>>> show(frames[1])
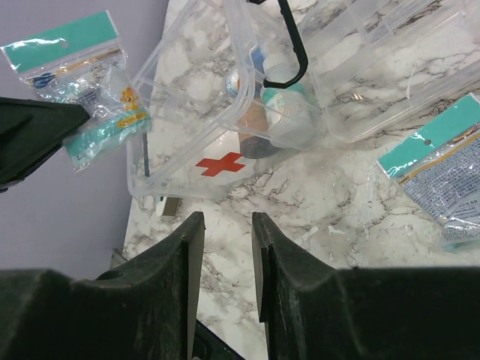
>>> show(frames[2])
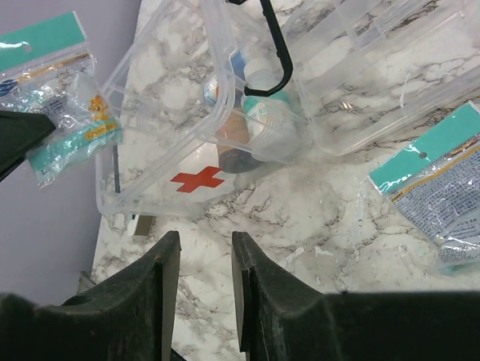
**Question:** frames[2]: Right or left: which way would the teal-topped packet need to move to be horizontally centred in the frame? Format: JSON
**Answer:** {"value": "right"}

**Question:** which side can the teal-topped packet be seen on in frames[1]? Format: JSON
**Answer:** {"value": "left"}

